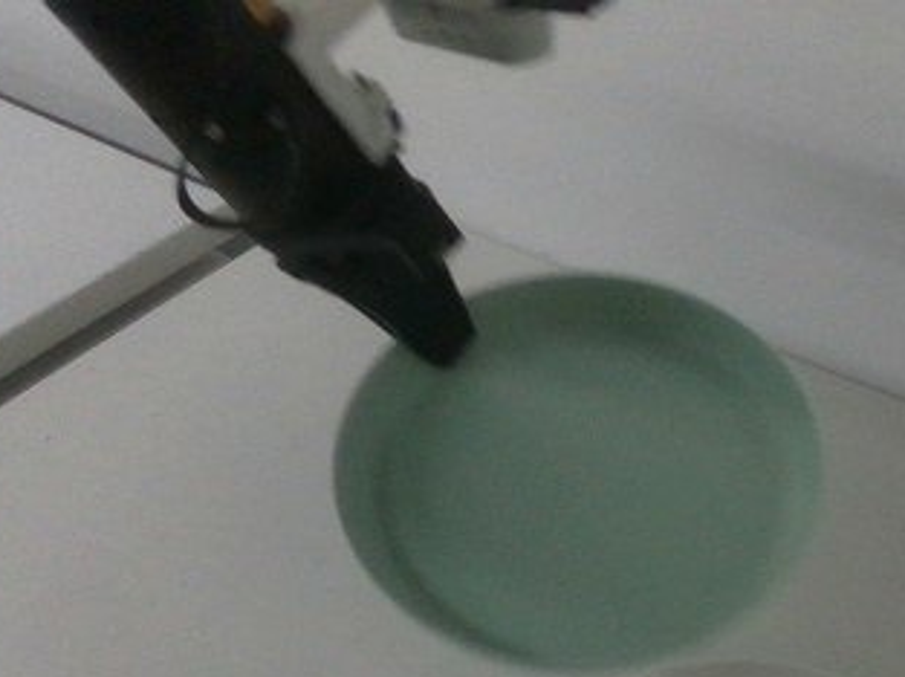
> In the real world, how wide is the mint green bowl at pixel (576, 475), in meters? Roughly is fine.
Just about 0.18 meters.
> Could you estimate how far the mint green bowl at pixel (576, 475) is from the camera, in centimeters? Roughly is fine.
About 51 centimeters from the camera.
